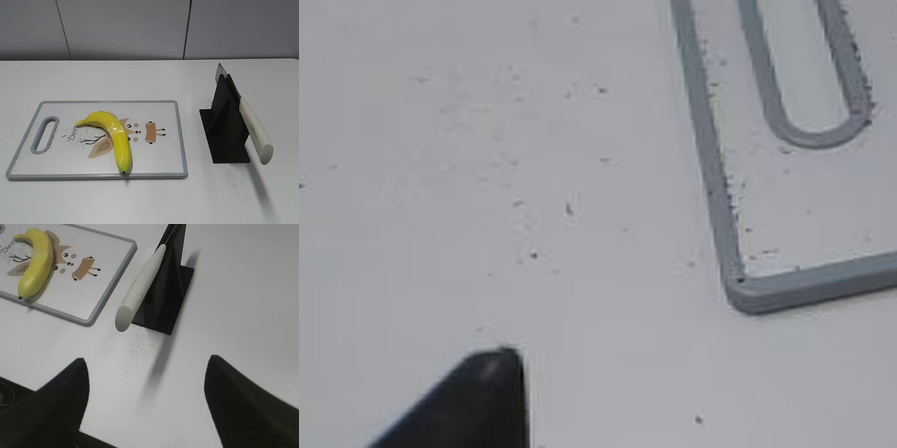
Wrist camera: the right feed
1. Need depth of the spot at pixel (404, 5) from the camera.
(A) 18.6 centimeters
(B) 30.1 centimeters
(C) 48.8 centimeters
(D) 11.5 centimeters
C
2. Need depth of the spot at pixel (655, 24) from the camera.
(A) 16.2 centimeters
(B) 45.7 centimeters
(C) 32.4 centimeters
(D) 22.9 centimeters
B
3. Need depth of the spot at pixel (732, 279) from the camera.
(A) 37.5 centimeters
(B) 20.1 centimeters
A
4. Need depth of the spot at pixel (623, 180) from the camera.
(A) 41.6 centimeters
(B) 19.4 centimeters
A
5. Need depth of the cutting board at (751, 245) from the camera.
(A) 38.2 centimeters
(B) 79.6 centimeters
A
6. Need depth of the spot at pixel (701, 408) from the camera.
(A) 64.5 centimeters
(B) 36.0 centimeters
B
